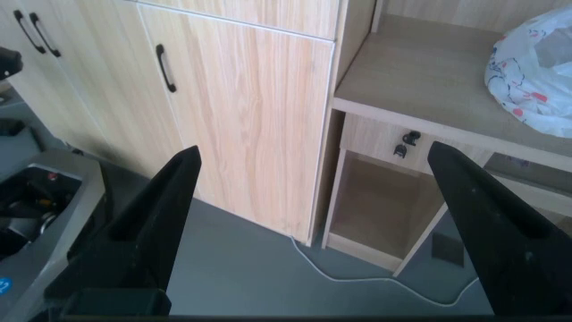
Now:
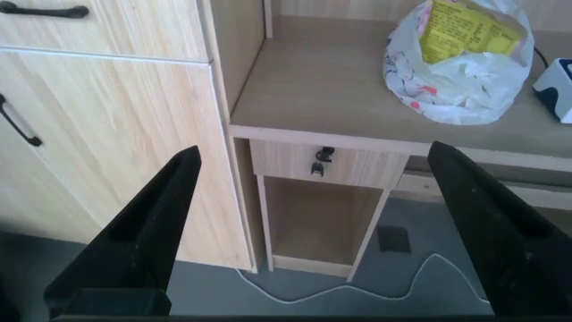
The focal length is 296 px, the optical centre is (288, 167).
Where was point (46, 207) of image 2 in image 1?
[155, 147]
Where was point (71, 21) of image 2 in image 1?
out of view
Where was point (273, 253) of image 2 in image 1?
[331, 231]
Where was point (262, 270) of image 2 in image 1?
[315, 245]
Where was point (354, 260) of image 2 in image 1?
[405, 255]
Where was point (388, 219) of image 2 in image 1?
[447, 229]
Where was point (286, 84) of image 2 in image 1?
[386, 73]
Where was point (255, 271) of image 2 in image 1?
[308, 244]
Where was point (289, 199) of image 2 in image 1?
[352, 188]
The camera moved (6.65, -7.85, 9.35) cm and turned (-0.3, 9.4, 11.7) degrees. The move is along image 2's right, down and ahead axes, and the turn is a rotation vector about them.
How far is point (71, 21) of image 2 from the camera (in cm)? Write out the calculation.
Match in image 1: out of view, so can't triangulate
Depth ~ 41.5 cm
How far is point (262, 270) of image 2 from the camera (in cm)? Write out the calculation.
Match in image 1: (315, 245)
Lens distortion: small
Corrected for the turn = (315, 245) rotated by (0.3, -9.4, -11.7) degrees = (282, 241)
Parallax in y = 241 - 270 = -29 px
Pixels from centre = 241 - 167 = 74 px
Depth = (focal length * move down - pixels from centre * move ahead) / parallax = (296 * (-7.85) - 74 * 9.35) / (-29) = (-2323.6 - 691.9) / (-29) = -3015.5 / (-29) = 104.0 cm
